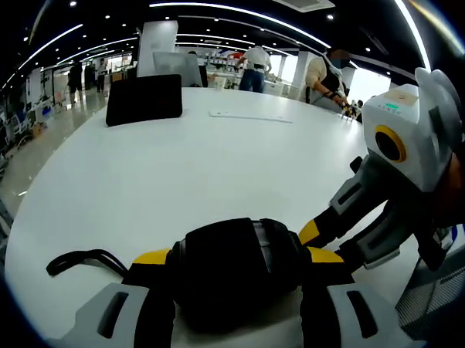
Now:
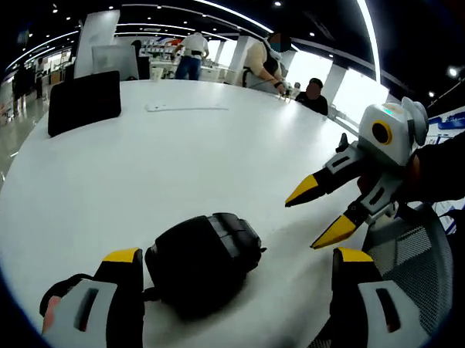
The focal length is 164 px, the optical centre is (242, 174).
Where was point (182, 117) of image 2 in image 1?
[244, 125]
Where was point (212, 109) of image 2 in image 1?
[274, 121]
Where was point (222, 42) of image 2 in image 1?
[284, 57]
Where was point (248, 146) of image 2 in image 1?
[308, 160]
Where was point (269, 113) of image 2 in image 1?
[332, 130]
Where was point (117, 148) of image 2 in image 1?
[174, 145]
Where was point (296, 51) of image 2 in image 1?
[355, 68]
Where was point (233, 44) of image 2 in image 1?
[294, 59]
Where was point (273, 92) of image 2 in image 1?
[336, 110]
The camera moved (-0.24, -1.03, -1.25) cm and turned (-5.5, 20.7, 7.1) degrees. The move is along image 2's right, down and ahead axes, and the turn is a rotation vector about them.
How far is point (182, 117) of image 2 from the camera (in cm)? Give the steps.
Match in image 1: (244, 125)
Lens distortion: too large to triangulate
Estimated depth ~ 42.3 cm
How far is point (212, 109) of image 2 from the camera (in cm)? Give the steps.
Match in image 1: (274, 121)
Lens distortion: small
With the camera's turn undone = (274, 121) rotated by (5.5, -20.7, -7.1) degrees = (206, 103)
Parallax in x = 206 - 212 = -6 px, too small to triangulate
Estimated depth ~ 53.9 cm
